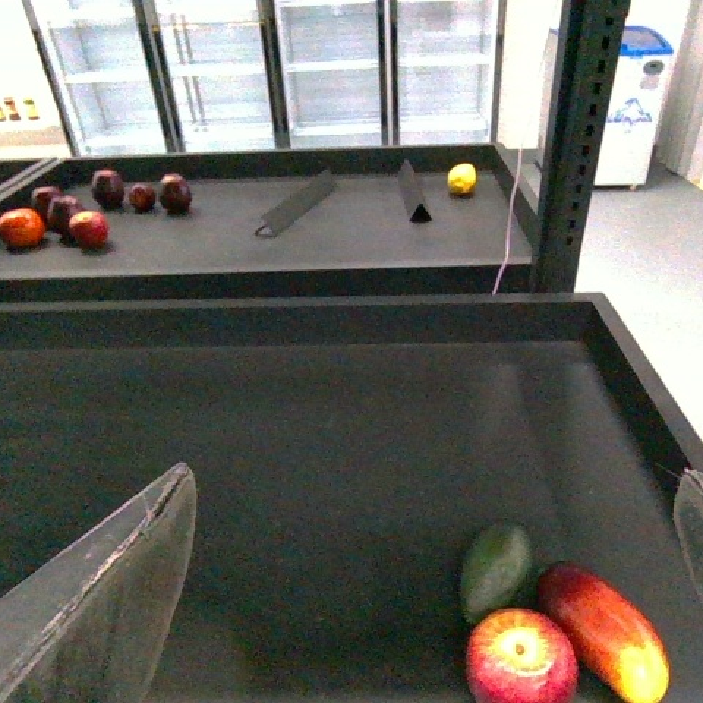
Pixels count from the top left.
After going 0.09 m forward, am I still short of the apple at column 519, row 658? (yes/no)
Yes
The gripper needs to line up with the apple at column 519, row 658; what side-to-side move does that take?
Right: 3.4 in
